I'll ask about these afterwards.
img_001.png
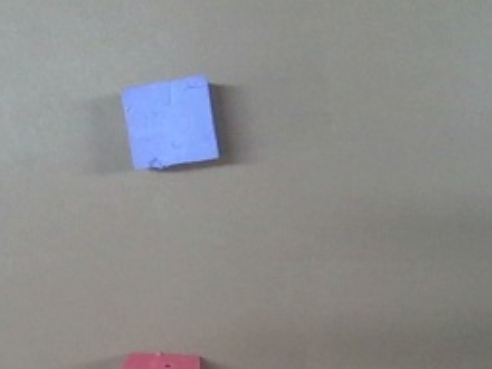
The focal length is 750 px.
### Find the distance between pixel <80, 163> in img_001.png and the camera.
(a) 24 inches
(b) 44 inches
(a)

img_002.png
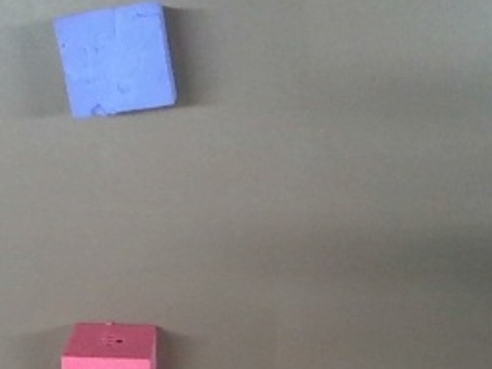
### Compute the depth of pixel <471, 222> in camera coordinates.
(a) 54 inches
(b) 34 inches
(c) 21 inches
(c)

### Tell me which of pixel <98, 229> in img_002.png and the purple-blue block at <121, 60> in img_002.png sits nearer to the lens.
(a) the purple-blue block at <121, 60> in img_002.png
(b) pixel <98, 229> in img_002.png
(a)

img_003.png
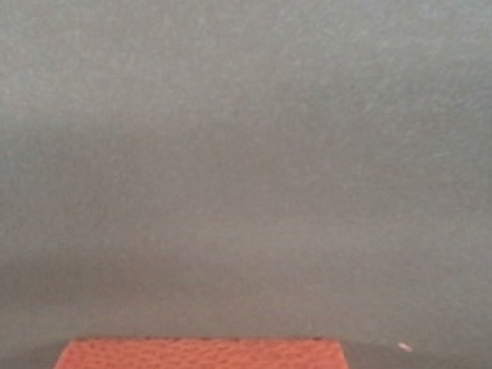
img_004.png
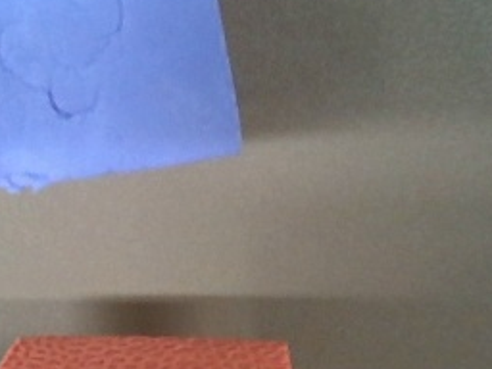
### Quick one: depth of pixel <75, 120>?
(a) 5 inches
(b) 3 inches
(a)

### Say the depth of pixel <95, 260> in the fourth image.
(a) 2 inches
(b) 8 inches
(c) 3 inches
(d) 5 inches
(b)

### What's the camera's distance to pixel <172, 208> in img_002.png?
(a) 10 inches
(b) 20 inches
(b)

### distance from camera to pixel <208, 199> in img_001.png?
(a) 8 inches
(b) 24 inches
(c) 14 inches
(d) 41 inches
(b)

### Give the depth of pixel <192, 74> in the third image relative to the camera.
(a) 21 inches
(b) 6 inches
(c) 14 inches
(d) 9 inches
(b)

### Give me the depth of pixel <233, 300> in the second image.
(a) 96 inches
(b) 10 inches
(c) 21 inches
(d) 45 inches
(c)

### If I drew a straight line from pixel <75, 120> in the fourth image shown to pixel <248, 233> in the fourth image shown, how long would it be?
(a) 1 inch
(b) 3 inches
(b)

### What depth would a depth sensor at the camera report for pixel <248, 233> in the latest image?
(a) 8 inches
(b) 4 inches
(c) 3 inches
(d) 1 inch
(a)

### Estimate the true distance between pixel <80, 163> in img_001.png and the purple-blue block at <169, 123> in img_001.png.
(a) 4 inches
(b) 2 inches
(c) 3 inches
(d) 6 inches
(a)

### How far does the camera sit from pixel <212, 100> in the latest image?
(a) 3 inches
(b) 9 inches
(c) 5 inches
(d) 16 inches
(c)

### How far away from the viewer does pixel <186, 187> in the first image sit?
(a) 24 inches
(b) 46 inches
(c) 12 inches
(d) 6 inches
(a)

